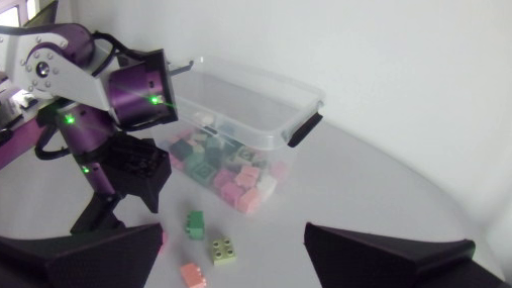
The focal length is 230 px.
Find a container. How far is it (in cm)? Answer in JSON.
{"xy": [248, 115], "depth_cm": 44.1}
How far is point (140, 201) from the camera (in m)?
0.376
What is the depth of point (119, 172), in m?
0.195
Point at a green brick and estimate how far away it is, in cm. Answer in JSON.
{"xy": [223, 253], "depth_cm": 29.6}
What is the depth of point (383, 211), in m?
0.381
